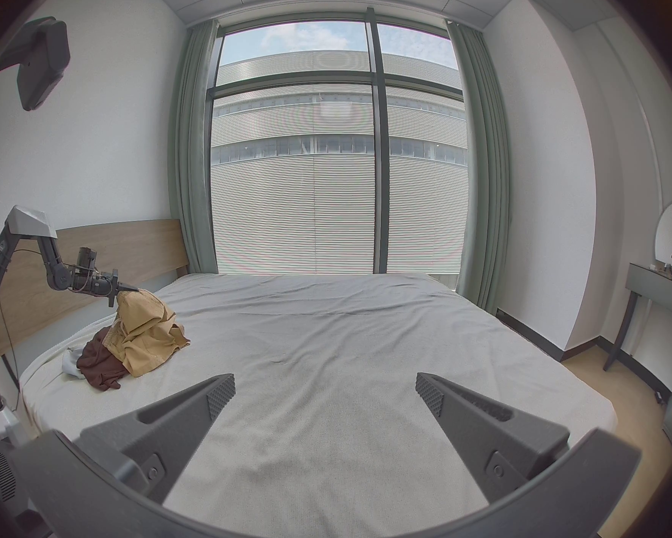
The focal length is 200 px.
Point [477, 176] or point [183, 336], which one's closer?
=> point [183, 336]
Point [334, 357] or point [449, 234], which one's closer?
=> point [334, 357]
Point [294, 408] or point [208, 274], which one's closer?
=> point [294, 408]
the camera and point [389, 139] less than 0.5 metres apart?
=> no
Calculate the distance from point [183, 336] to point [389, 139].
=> 1.72 metres
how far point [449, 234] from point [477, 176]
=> 0.51 metres
